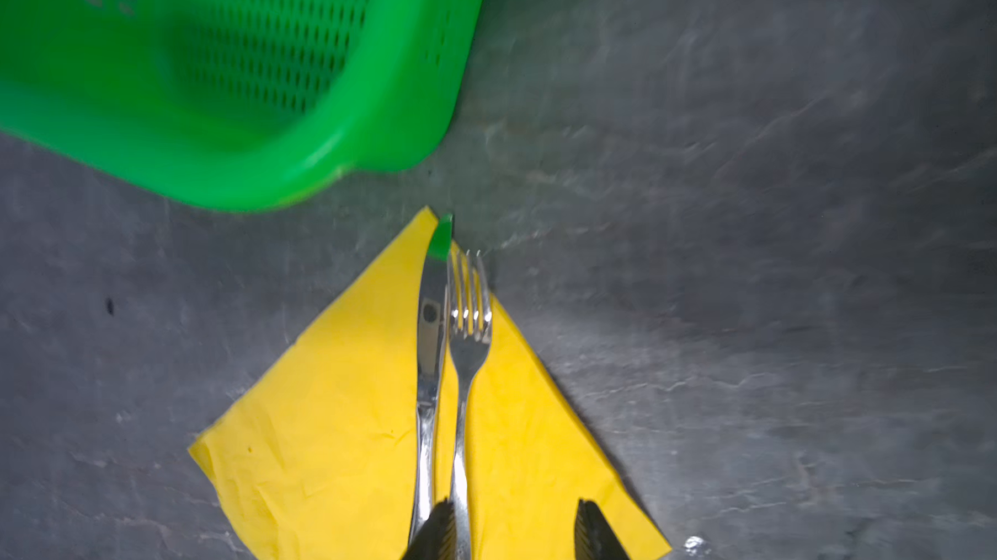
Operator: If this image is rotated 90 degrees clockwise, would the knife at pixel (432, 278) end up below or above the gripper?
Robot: Above
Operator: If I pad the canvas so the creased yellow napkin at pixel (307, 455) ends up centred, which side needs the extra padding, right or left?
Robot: Left
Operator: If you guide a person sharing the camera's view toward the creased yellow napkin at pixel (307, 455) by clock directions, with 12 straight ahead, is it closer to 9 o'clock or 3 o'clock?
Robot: 9 o'clock
